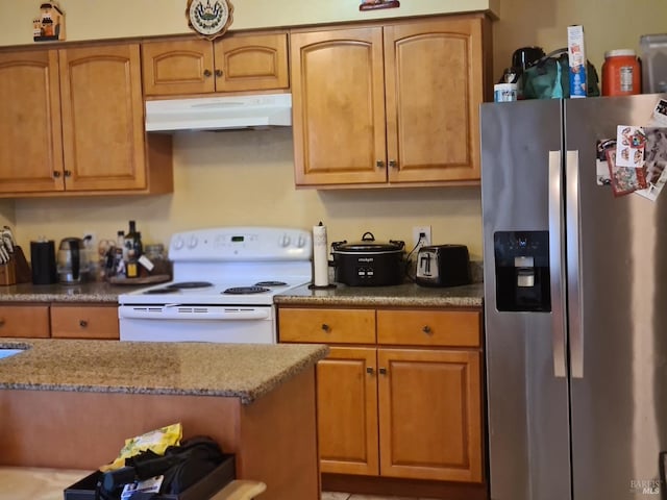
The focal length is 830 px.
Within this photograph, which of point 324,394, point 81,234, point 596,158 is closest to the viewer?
point 596,158

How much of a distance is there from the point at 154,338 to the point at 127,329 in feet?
0.45

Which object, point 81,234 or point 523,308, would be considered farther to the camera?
point 81,234

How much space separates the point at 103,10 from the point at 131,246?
1.18m

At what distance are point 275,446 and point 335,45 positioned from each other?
7.67ft

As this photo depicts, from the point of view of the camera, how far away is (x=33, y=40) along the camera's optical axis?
13.6 feet

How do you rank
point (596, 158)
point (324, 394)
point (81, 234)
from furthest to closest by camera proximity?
point (81, 234)
point (324, 394)
point (596, 158)

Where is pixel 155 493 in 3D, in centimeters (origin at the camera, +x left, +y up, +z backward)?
(32, -44, -150)

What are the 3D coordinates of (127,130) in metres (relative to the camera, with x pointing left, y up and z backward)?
(1.02, 0.59, -4.11)

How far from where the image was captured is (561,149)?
307cm

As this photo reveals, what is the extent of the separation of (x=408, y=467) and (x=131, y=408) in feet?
6.41

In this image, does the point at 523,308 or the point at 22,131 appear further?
the point at 22,131

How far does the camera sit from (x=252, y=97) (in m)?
3.92

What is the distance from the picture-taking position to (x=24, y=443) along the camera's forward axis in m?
1.96

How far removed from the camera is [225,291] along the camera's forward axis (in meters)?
3.85

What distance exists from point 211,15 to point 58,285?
160 centimetres

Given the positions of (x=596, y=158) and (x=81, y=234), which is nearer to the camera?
(x=596, y=158)

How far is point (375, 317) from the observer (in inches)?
139

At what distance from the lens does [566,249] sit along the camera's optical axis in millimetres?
3064

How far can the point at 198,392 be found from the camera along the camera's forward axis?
1749 millimetres

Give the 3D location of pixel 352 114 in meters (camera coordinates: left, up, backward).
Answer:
(-0.09, 0.62, -3.79)

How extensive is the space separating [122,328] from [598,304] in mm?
2099

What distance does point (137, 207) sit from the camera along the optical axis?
4.52 m
